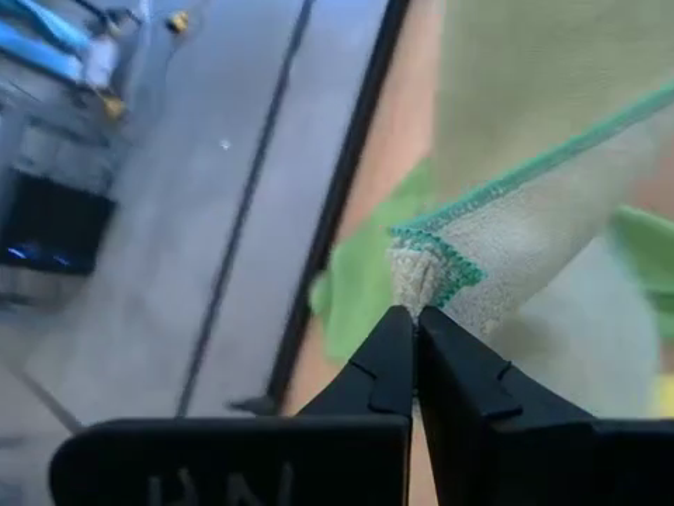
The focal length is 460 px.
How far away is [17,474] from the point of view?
99.47 inches

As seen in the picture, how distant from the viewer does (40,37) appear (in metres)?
2.282

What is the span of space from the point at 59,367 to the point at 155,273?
91.0 centimetres

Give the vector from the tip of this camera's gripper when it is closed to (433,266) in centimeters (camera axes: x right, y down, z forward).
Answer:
(0.8, -1.7, 1.6)

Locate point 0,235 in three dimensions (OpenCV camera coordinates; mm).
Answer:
(-1491, -77, 2129)

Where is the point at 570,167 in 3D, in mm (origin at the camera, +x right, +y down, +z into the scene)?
(73, -26, 135)

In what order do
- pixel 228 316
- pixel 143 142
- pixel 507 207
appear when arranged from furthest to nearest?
1. pixel 143 142
2. pixel 228 316
3. pixel 507 207

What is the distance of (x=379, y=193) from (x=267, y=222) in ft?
4.459

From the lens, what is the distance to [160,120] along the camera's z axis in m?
2.526

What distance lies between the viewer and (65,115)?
2.274 meters

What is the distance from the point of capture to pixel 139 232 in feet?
7.854

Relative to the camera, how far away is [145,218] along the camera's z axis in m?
2.391

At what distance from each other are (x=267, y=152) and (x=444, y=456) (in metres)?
1.944

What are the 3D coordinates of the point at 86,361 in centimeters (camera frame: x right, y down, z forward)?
(-128.3, 56.1, 242.3)

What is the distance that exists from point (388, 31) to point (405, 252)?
1.712ft

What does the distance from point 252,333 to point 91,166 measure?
1496 millimetres

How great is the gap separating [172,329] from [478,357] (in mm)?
2134

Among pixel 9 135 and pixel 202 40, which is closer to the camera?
pixel 9 135

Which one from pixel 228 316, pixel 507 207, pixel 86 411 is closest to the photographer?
pixel 507 207

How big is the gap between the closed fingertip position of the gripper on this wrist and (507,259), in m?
0.042

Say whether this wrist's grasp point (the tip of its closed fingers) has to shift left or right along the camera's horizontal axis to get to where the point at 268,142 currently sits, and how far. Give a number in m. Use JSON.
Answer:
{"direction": "left", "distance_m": 0.301}

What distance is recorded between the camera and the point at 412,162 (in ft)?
1.666

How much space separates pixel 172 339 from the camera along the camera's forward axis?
203.2 centimetres

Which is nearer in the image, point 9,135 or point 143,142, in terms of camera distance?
point 9,135

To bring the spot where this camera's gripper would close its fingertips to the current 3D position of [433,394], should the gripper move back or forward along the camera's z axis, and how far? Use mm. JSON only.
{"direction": "back", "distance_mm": 24}

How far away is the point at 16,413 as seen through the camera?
2698 mm

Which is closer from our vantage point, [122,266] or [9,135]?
[9,135]
